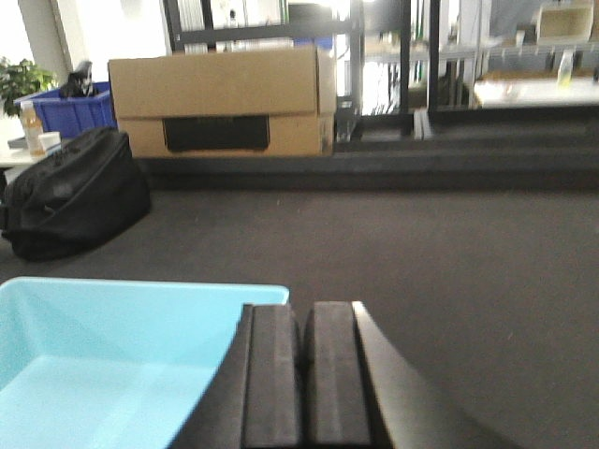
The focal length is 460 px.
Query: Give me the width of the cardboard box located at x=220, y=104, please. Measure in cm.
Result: 21.4 centimeters.
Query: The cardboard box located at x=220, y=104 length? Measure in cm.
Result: 49.4 centimeters.
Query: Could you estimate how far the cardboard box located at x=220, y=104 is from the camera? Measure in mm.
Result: 983 millimeters.
